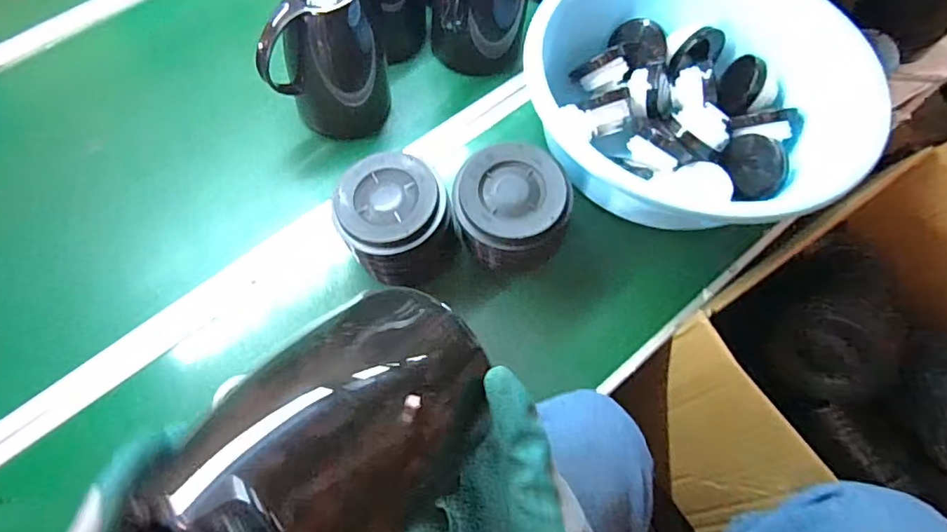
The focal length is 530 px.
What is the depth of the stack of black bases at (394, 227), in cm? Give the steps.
Opposite edges: (394, 152), (394, 286)
Actual size ≈ 15.1 cm
Size in pixels = 286 − 152 = 134 px
Distance from the camera = focal length × actual size ÷ size in pixels = 530 × 15.1 ÷ 134 = 59.7 cm
